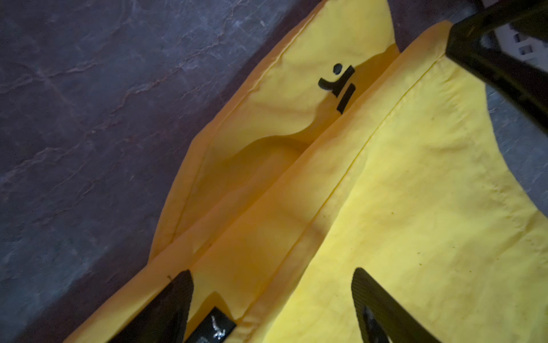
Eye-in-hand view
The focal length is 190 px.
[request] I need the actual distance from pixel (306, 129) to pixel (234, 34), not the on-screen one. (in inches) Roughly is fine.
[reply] 3 in
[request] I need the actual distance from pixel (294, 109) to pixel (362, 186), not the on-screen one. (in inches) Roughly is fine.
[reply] 3 in
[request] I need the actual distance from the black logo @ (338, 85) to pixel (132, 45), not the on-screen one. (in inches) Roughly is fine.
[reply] 5 in
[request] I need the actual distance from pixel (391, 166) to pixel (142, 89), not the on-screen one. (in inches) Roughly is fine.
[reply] 7 in
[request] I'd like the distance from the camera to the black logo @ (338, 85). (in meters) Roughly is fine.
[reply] 0.13 m
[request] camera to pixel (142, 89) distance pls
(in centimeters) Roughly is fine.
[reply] 13 cm
